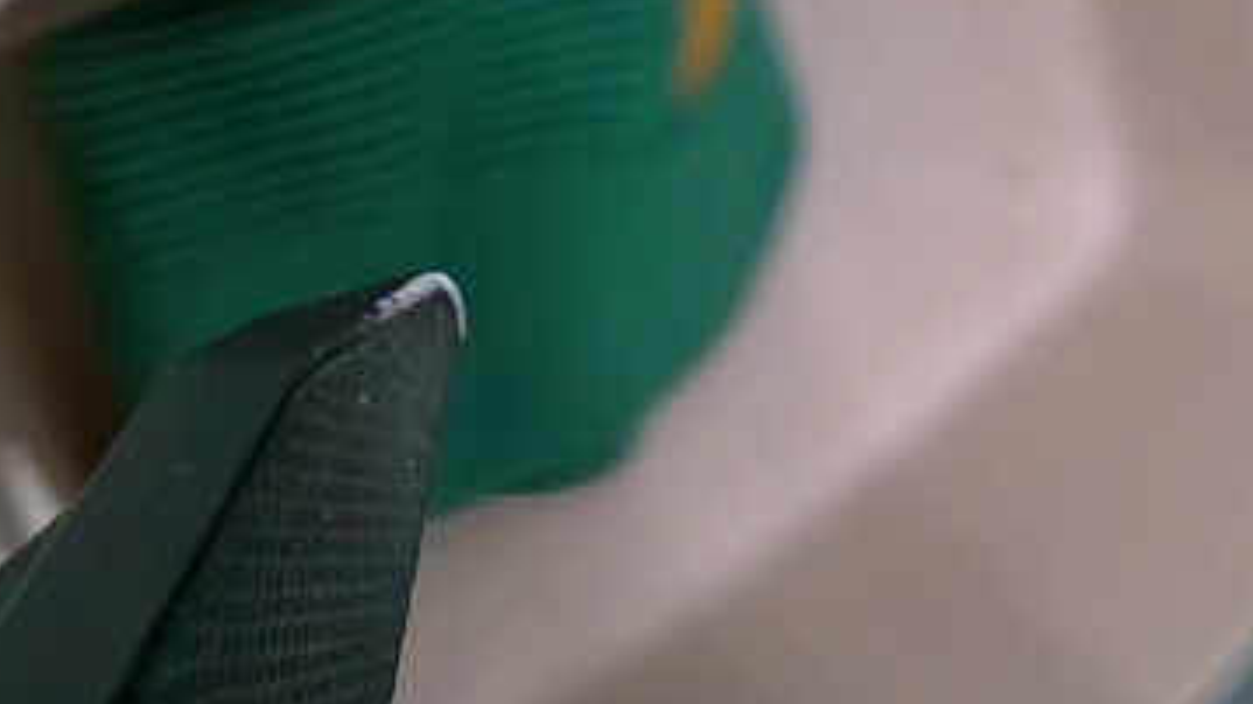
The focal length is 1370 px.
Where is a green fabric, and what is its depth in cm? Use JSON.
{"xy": [404, 82], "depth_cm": 19.2}
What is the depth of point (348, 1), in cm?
18.6
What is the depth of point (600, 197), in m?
0.22
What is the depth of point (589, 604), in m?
0.25
